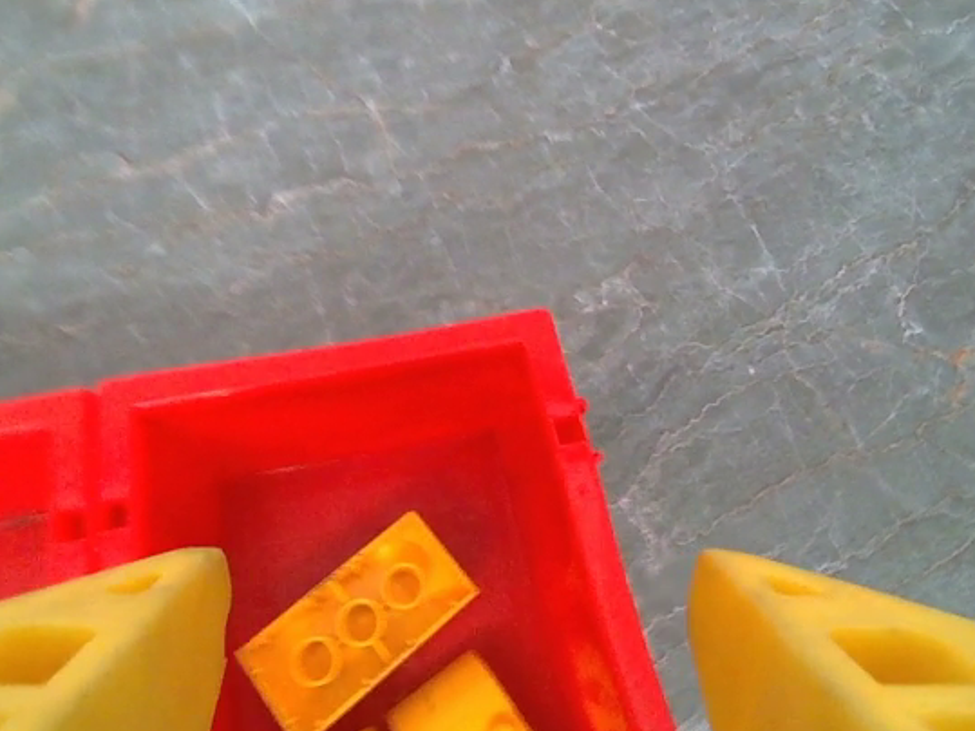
* **approach-axis distance from the fingertips to the orange-yellow brick at (340, 639) (millimeters):** 71
* **TCP line-up move for the orange-yellow brick at (340, 639) (millimeters; positive means right and up):** (-34, -97)
